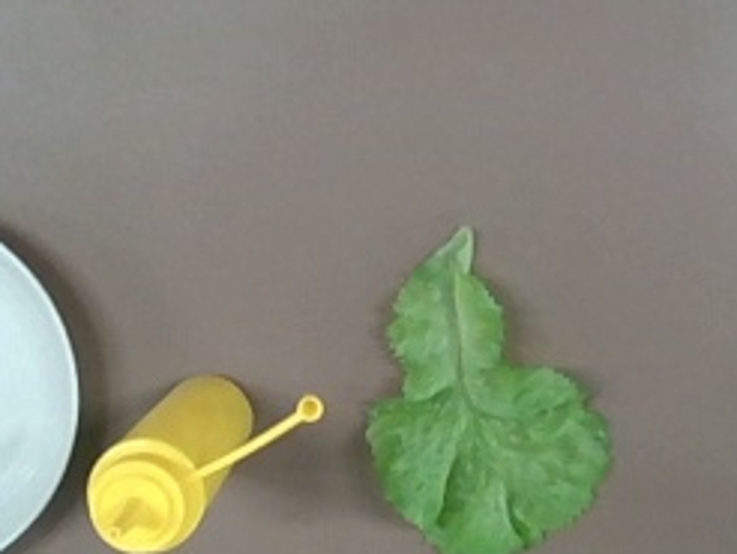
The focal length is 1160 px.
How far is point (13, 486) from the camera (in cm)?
59.6
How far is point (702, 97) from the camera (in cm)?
59.2
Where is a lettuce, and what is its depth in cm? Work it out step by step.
Position in the image: (492, 426)
Edges: (390, 312), (548, 534)
Span in the image = √((548 - 390)² + (534 - 312)²) = 272 px
Real span ≈ 14.3 cm
Depth = focal length × real span / span in the image = 1160 × 14.3 / 272 = 61.0 cm
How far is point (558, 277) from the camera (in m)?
0.600
